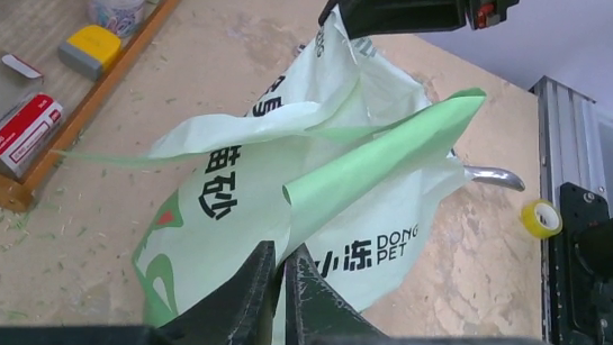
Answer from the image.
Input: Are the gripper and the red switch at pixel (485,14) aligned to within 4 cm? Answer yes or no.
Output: No
